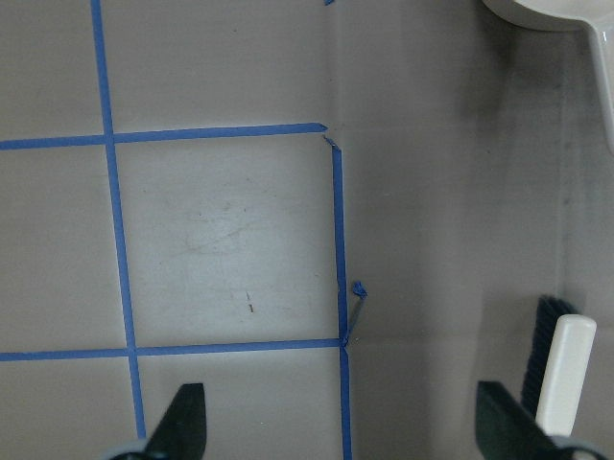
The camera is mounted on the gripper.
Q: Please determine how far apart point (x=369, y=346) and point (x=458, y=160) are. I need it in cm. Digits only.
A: 22.7
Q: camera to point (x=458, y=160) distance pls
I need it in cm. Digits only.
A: 47.5
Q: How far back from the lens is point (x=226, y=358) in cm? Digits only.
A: 50.8
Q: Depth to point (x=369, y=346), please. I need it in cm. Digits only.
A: 50.5
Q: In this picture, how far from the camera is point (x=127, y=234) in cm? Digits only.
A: 48.9
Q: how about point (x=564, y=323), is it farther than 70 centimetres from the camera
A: no
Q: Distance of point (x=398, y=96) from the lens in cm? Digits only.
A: 46.6
